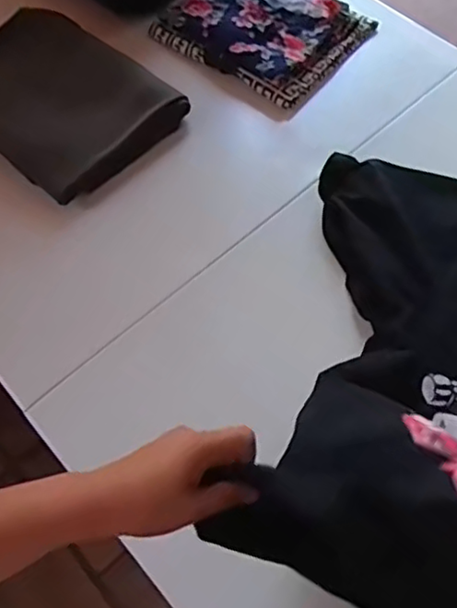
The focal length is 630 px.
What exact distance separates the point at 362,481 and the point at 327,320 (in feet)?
1.151

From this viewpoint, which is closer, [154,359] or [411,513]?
[411,513]

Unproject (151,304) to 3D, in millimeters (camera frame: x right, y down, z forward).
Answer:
(-85, -1, 719)

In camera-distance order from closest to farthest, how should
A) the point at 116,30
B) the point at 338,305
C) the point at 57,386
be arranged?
the point at 57,386 → the point at 338,305 → the point at 116,30

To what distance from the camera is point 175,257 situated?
0.749 meters

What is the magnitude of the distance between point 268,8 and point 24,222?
457mm

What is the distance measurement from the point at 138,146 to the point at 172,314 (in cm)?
23.8

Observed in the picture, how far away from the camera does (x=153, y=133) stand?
0.820 meters

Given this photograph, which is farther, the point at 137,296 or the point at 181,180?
the point at 181,180

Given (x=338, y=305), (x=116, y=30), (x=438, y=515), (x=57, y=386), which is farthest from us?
(x=116, y=30)

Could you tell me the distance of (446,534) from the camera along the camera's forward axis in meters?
0.435

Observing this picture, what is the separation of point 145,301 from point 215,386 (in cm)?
13.7

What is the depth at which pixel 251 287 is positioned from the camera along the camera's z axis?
2.493 ft

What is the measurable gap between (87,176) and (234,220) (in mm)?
188

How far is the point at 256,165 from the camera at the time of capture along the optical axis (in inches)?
31.43

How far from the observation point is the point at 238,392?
0.775 metres

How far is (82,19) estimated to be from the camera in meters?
0.984

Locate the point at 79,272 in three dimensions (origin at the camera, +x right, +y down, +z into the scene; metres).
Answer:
(-0.178, -0.040, 0.776)

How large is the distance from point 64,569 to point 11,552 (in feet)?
3.227

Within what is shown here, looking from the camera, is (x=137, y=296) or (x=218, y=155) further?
(x=218, y=155)

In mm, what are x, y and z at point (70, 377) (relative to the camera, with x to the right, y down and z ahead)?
(-166, 76, 690)

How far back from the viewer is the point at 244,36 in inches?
33.88

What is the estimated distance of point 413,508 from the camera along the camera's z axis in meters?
0.441
